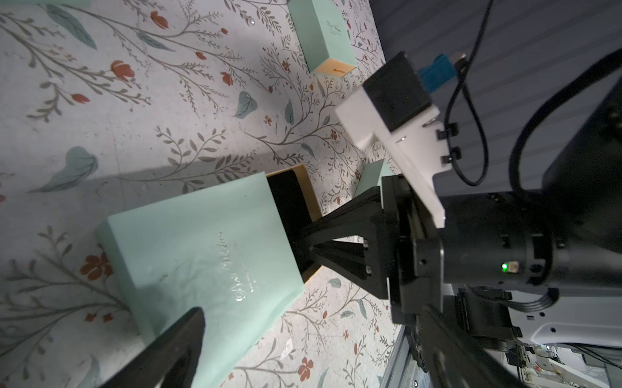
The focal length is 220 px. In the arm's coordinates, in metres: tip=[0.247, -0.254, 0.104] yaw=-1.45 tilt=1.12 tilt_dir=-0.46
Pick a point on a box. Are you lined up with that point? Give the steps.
Box: at (320, 26)
Spot straight below the gripper: (245, 310)
Offset right in the picture ≈ 0.067 m
Offset up in the picture ≈ 0.305 m
Picture right, in the arm's axes = (cos(yaw), sin(yaw)) = (cos(-1.45), sin(-1.45)) = (0.121, -0.993)
Picture up, in the arm's axes = (-sin(yaw), cos(yaw)) = (0.993, 0.121)
Move = offset right · picture right + offset up · picture up = 0.067 · (0.121, -0.993) + 0.305 · (0.993, 0.121) = (0.311, -0.030) m
New position = tip + move = (0.247, -0.254) + (0.311, -0.030) = (0.558, -0.284) m
Distance to move = √(0.311² + (-0.030)²) = 0.312 m
Lined up (within 0.02 m)? 0.312 ≥ 0.02, so no
